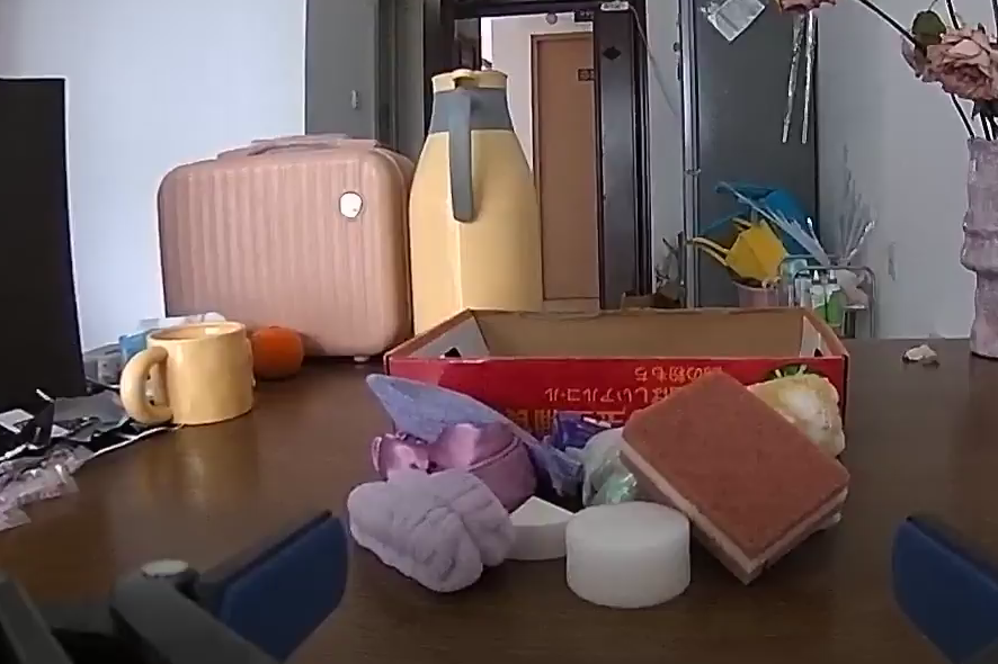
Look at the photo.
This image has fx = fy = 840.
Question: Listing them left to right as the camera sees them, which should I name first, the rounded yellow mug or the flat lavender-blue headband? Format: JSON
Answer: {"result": "the rounded yellow mug"}

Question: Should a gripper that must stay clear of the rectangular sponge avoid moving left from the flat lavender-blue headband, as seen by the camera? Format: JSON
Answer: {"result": "no"}

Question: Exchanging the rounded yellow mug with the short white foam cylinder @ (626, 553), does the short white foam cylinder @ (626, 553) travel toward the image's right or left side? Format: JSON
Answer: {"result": "left"}

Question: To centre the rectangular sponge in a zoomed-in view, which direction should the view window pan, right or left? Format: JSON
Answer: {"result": "right"}

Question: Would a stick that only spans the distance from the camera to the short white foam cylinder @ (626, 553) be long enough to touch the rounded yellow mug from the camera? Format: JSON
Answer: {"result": "no"}

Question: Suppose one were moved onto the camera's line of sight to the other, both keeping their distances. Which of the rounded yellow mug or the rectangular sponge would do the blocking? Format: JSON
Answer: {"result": "the rectangular sponge"}

